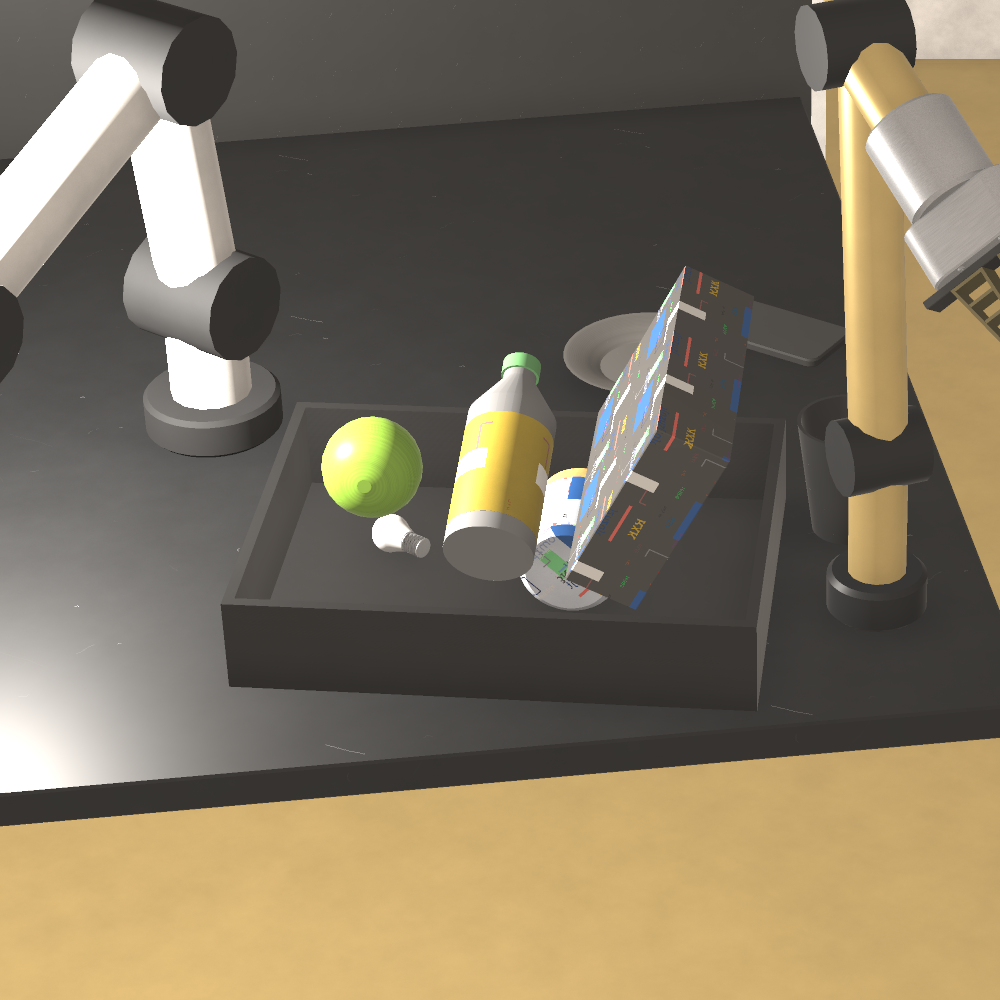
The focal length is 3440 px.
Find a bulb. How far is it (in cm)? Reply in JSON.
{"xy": [398, 536], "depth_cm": 273.2}
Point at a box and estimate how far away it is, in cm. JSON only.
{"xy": [661, 438], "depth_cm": 248.2}
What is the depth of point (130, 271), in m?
2.863
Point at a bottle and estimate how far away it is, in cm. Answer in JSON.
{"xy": [502, 476], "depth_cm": 260.5}
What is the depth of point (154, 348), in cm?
306.2
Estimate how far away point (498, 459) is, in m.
2.614
